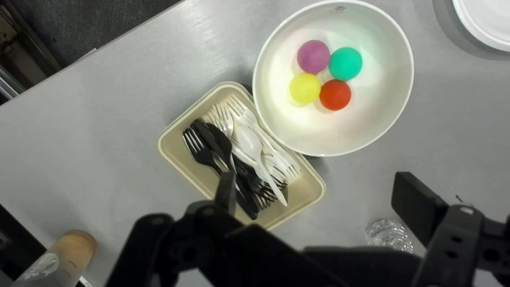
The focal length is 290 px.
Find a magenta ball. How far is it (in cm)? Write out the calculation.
Location: (314, 57)
Endpoints: (301, 68), (325, 44)
Apparent size = √((325 - 301)² + (68 - 44)²) = 34 px
Physical size ≈ 3.9 cm
Depth = focal length · physical size / apparent size = 290 · 3.9 / 34 = 33.3 cm
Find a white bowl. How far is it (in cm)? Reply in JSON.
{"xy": [398, 80], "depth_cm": 33.6}
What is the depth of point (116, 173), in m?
0.475
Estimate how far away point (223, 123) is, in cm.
42.2
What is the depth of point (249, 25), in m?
0.371
